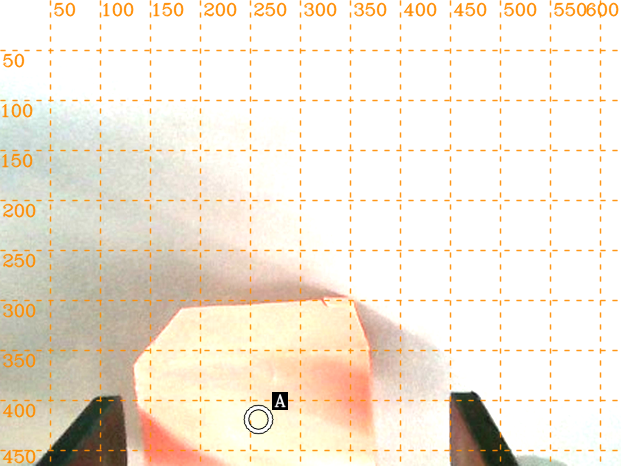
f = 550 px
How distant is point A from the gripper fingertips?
2 centimeters

